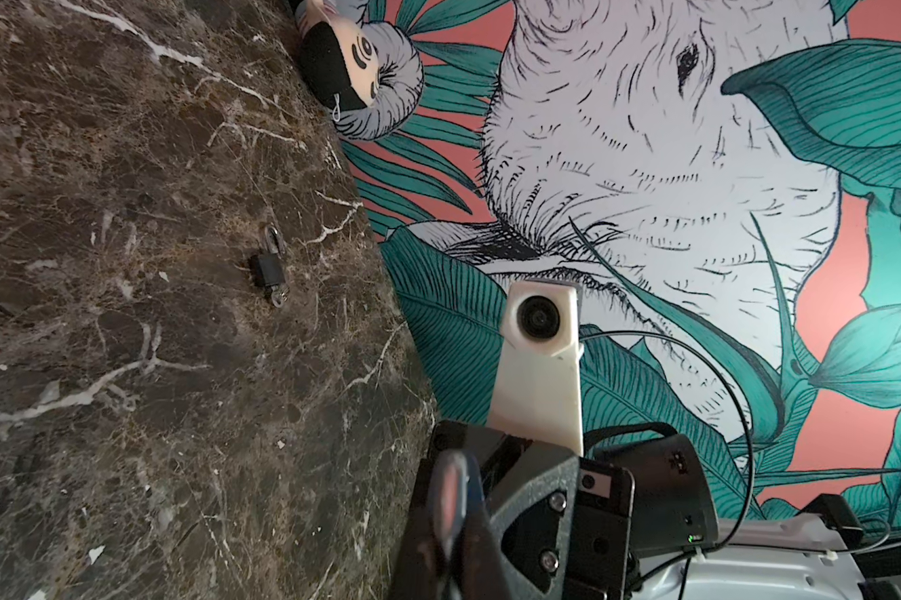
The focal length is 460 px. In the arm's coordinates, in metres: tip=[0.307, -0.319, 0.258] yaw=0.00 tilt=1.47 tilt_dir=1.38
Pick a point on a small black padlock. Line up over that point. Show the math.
Small black padlock: at (268, 270)
Going straight down, the gripper lands: left of the picture
Offset right in the picture ≈ 0.073 m
Offset up in the picture ≈ 0.287 m
Picture right, in the arm's axes = (cos(yaw), sin(yaw)) = (cos(0.00), sin(0.00)) = (1.000, 0.000)
Picture up, in the arm's axes = (-sin(yaw), cos(yaw)) = (0.000, 1.000)
Move = offset right × picture right + offset up × picture up = 0.073 × (1.000, 0.000) + 0.287 × (0.000, 1.000) = (0.073, 0.287) m
Target = tip + move = (0.307, -0.319) + (0.073, 0.287) = (0.380, -0.032) m
Length of the move = √(0.073² + 0.287²) = 0.296 m
Already lined up (within 0.02 m)? 0.296 ≥ 0.02, so no
